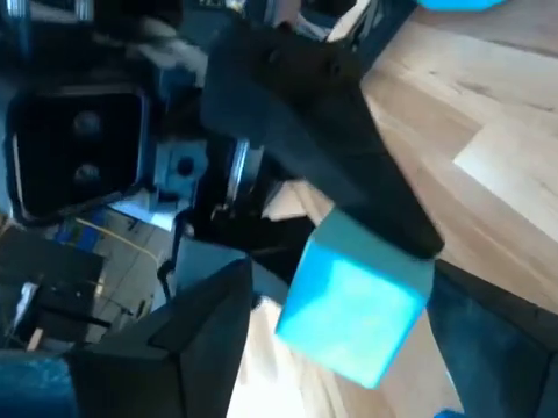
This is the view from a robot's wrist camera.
Tell me the distance from the viewpoint to the spot at (158, 194). Answer: 14.7 cm
Tell me the distance from the viewpoint to the spot at (395, 368). Answer: 22.8 cm
Tell me the distance from the viewpoint to the spot at (387, 229). Answer: 8.9 cm
Tell me the distance from the viewpoint to the spot at (422, 210). Answer: 9.8 cm
Tell me the distance from the viewpoint to the spot at (180, 319). Answer: 7.0 cm
